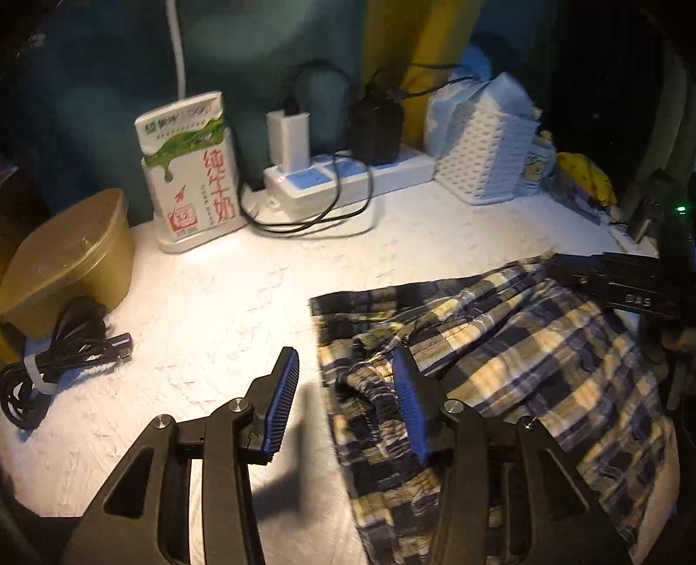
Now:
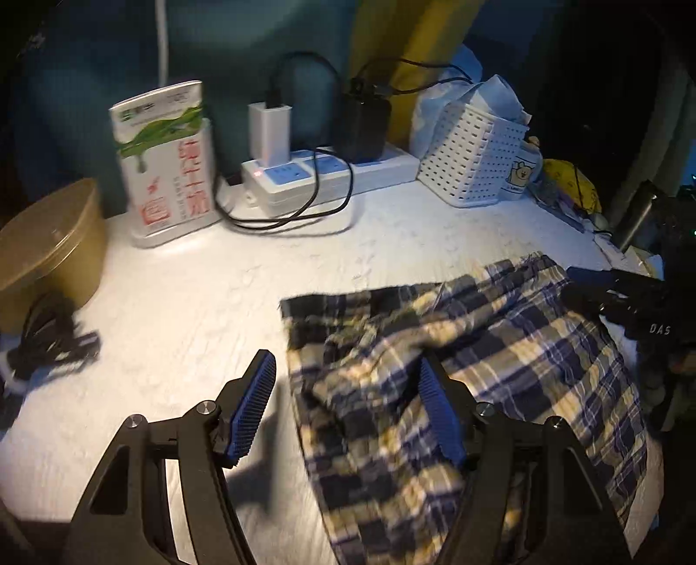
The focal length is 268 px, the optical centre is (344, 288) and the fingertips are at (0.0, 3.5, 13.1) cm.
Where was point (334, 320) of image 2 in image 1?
[362, 316]
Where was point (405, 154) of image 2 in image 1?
[421, 154]
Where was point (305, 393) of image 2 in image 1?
[338, 384]
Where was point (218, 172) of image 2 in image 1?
[242, 179]
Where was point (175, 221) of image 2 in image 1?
[202, 226]
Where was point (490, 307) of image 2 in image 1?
[507, 304]
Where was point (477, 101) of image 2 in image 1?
[487, 100]
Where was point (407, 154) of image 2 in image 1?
[423, 155]
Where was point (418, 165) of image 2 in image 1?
[434, 166]
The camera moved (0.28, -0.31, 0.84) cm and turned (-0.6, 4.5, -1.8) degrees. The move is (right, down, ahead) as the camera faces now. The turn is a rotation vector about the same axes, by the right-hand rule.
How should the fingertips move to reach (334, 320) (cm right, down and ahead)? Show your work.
Match in image 1: (362, 316)
Lens distortion: small
Without the rotation = (362, 316) rotated by (0.6, -4.5, 1.8) degrees = (340, 313)
Disparity in y = 313 − 320 = -7 px, too small to triangulate
Depth ≈ 14.1 cm
Right of the camera = (x − centre x) × depth ÷ focal length = (334 − 344) × 14.1 ÷ 268 = -0.5 cm
Down from the camera = (y − centre y) × depth ÷ focal length = (320 − 288) × 14.1 ÷ 268 = 1.7 cm
From the fingertips = (right, down, depth) − fingertips = (-0.5, 1.7, 14.1) − (0.0, 3.5, 13.1) = (-0.5, -1.8, 1.0) cm
Between the fingers? maybe
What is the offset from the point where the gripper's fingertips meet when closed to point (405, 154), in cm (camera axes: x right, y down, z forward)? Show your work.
Match in image 1: (421, 154)
Lens distortion: too large to triangulate
Depth ≈ 28.1 cm
Right of the camera ≈ 7.2 cm
Down from the camera ≈ -15.8 cm
From the fingertips = (right, down, depth) − fingertips = (7.2, -15.8, 28.1) − (0.0, 3.5, 13.1) = (7.2, -19.3, 15.0) cm
Between the fingers? no
